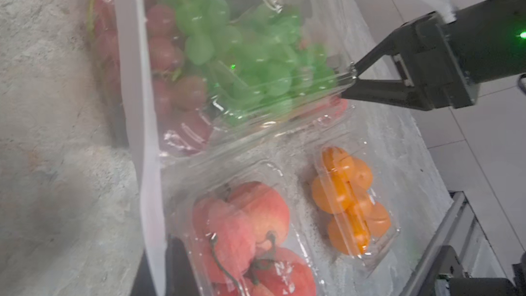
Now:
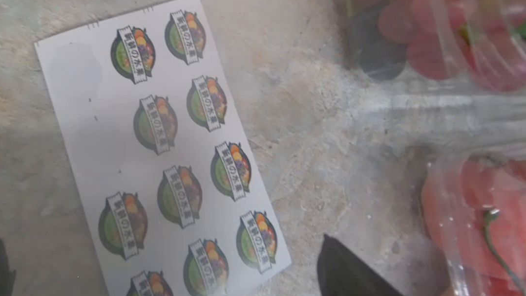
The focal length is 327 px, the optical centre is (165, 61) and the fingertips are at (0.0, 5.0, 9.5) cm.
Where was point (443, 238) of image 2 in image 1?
[189, 269]
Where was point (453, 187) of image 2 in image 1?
[189, 226]
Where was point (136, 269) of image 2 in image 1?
out of view
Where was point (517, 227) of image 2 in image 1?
[229, 242]
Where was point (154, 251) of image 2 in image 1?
out of view
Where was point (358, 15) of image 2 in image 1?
[114, 105]
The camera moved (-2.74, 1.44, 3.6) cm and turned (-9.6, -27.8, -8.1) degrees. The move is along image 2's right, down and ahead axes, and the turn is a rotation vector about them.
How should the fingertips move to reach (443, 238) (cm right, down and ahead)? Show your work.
Match in image 1: (189, 269)
Lens distortion: small
With the camera's turn undone = (189, 269) rotated by (9.6, 27.8, 8.1) degrees = (328, 234)
Shift in x = 328 − 443 = -115 px
Pixels from centre = 328 − 165 = 163 px
Depth = (focal length × move right − pixels from centre × move ahead) / shift = (327 × (-2.74) − 163 × 3.6) / (-115) = (-895.98 − 586.8) / (-115) = -1482.78 / (-115) = 12.9 cm
Right of the camera ≈ 11.0 cm
Down from the camera ≈ 6.5 cm
Offset = (right, down, depth) − fingertips = (11.0, 6.5, 12.9) − (0.0, 5.0, 9.5) = (11.0, 1.5, 3.4) cm
Is that point where the fingertips would close? no
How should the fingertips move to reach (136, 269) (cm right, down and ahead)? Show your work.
Match in image 1: out of view, so can't triangulate
Estimated depth ≈ 12.3 cm
Right of the camera ≈ -1.1 cm
Down from the camera ≈ 7.3 cm
Offset = (right, down, depth) − fingertips = (-1.1, 7.3, 12.3) − (0.0, 5.0, 9.5) = (-1.1, 2.3, 2.8) cm
Is that point where the fingertips would close? no
